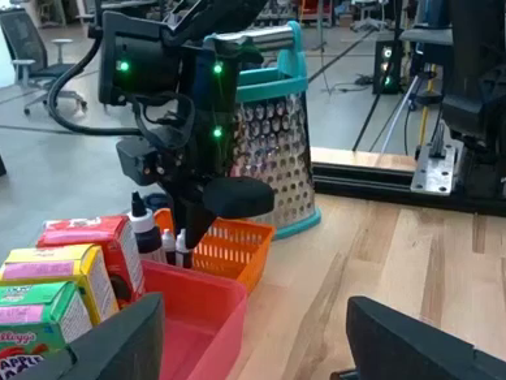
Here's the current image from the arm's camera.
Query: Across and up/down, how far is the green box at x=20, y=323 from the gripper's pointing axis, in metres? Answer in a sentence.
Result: To line the gripper up with the green box at x=20, y=323 in its own frame, it should move 0.137 m to the left and 0.087 m down.
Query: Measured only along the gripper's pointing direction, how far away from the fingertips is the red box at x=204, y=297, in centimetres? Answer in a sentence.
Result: The remaining forward travel before the fingers are even with the red box at x=204, y=297 is 25.6 cm.
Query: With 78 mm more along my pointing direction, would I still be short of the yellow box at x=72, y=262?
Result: Yep
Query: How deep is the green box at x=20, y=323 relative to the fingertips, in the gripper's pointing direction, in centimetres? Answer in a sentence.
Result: The forward offset of the green box at x=20, y=323 from the gripper's fingertips along the approach axis is 13.6 cm.
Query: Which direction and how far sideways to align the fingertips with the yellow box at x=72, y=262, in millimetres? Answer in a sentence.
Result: To line the gripper up with the yellow box at x=72, y=262, it needs to move 119 mm to the left.
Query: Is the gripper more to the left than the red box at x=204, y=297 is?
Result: Nope
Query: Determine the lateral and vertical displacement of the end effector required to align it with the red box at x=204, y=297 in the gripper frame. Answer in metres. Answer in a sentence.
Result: The in-plane displacement from the gripper axis to the red box at x=204, y=297 amounts to 0.024 m to the left and 0.132 m down.
